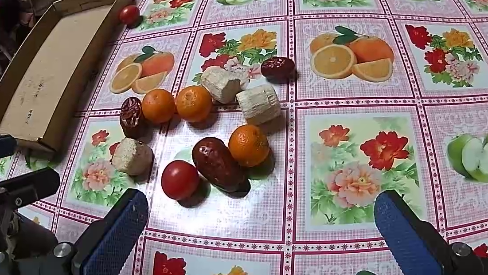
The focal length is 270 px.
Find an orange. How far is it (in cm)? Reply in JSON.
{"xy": [248, 145], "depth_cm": 20.5}
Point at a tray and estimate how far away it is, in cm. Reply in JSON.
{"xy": [49, 69], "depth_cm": 34.8}
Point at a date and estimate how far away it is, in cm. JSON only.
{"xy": [218, 163], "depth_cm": 20.4}
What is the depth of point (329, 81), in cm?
25.6
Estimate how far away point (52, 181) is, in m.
0.136
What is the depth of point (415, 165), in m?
0.198
